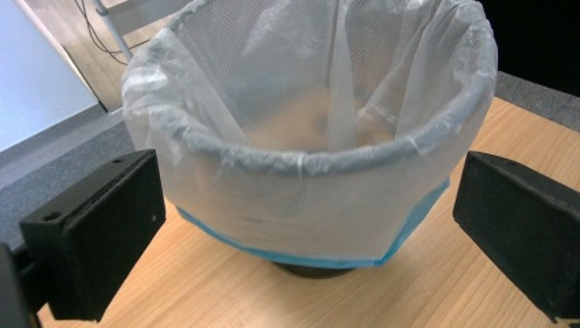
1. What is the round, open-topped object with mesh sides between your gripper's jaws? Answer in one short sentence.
It is a waste bin with a liner in it.
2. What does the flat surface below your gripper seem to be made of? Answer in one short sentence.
It seems to be made of wood or a wood-effect laminate.
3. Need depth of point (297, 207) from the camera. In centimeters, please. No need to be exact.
16 centimetres
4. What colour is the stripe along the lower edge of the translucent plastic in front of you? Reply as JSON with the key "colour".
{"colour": "blue"}
